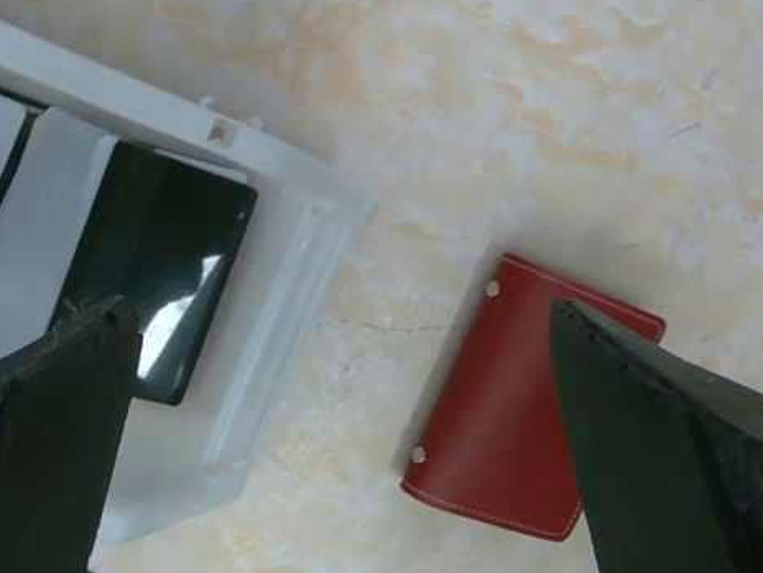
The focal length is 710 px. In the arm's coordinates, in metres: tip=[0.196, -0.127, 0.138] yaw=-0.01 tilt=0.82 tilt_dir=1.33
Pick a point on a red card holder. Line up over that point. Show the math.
Red card holder: at (492, 471)
Spot straight below the gripper: (257, 224)
Error right in the image ≈ 0.093 m
Error up in the image ≈ -0.101 m
Image right, in the arm's axes = (cos(yaw), sin(yaw)) = (cos(-0.01), sin(-0.01)) = (1.000, -0.010)
Image up, in the arm's axes = (-sin(yaw), cos(yaw)) = (0.010, 1.000)
Move = error right × image right + error up × image up = 0.093 × (1.000, -0.010) + (-0.101) × (0.010, 1.000) = (0.092, -0.102) m
Target = tip + move = (0.196, -0.127) + (0.092, -0.102) = (0.288, -0.229) m
Distance to move = √(0.092² + (-0.102)²) = 0.137 m
Already lined up (within 0.02 m)? 0.137 ≥ 0.02, so no
